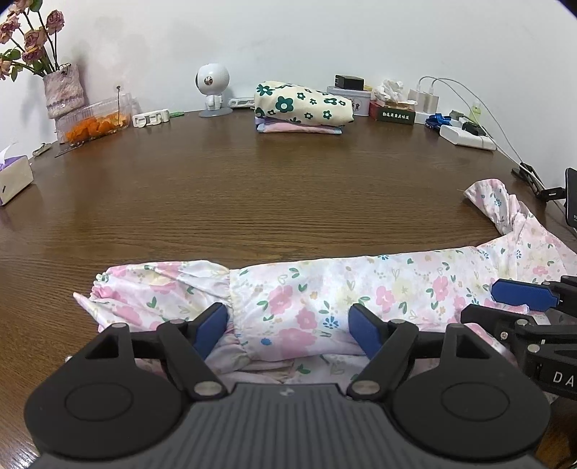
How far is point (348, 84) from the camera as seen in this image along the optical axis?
0.571 metres

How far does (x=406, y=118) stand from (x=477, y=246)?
1.586 feet

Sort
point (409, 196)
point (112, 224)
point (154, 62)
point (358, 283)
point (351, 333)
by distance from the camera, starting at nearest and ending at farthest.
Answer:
point (351, 333) → point (358, 283) → point (112, 224) → point (409, 196) → point (154, 62)

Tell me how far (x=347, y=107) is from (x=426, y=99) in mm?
334

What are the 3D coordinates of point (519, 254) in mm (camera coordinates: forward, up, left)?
(202, -10, -232)

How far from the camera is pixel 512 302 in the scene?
15.7cm

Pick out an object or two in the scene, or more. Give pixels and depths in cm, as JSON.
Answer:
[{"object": "wooden table", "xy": [274, 202], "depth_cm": 27.8}, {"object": "floral garment", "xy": [325, 299], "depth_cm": 16.5}]

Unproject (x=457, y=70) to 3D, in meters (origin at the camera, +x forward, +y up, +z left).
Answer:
(0.534, 0.486, -0.470)

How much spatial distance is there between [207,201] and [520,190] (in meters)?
0.514

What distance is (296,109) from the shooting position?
422 millimetres

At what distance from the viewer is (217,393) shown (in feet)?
0.201

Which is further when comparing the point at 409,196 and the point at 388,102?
the point at 388,102

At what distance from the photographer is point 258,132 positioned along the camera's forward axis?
0.461 metres

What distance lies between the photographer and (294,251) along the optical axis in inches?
8.71

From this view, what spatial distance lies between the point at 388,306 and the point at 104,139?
698 mm

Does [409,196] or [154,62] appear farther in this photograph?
[154,62]

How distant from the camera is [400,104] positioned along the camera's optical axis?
56.1cm

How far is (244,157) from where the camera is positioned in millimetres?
371
